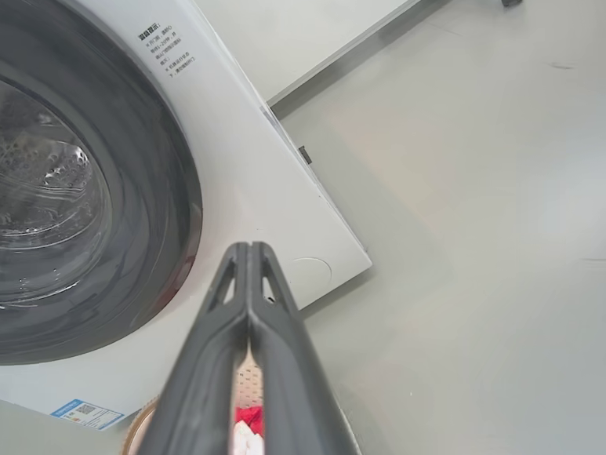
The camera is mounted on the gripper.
deeper of the spot at pixel (150, 157) and the spot at pixel (61, 370) ... the spot at pixel (61, 370)
greater camera distance (the spot at pixel (433, 2), the spot at pixel (234, 230)) ... the spot at pixel (433, 2)
measured depth of the spot at pixel (339, 180) ... 85.0 centimeters
the spot at pixel (306, 113) camera depth ... 112.0 centimeters
the spot at pixel (150, 157) to the spot at pixel (339, 180) dist ... 51.9 centimeters
